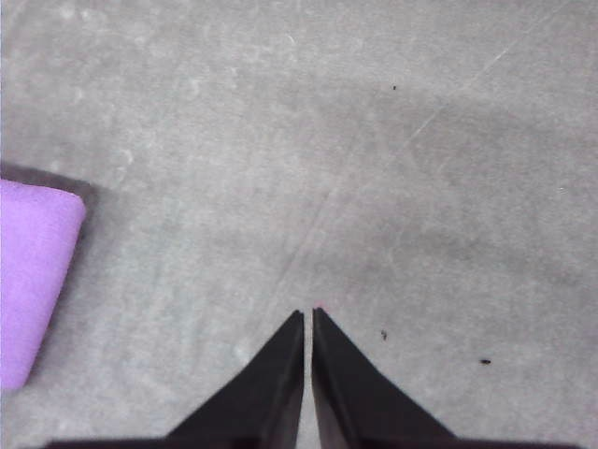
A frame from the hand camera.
What's the distance to the spot at pixel (387, 100) from the camera position? No need to be exact. Reply in plain English. Answer: The range from the camera to the spot at pixel (387, 100) is 26 cm.
Length of the straight line joining the spot at pixel (567, 432) and the spot at pixel (387, 100)? No need to be exact. Reply in plain English. Answer: The direct distance between the spot at pixel (567, 432) and the spot at pixel (387, 100) works out to 20 cm.
The spot at pixel (35, 88) is how far from the camera? No need to be exact. Reply in plain English. Answer: The spot at pixel (35, 88) has a depth from the camera of 30 cm.
If I'm looking through this camera, how far away is the spot at pixel (391, 41)? No need to be exact. Reply in plain English. Answer: The distance from the camera to the spot at pixel (391, 41) comes out to 27 cm.
Does the spot at pixel (134, 363) or the spot at pixel (567, 432) sit farther from the camera? Reply in plain English. Answer: Depth comparison of the spot at pixel (134, 363) and the spot at pixel (567, 432): the farther is the spot at pixel (134, 363).
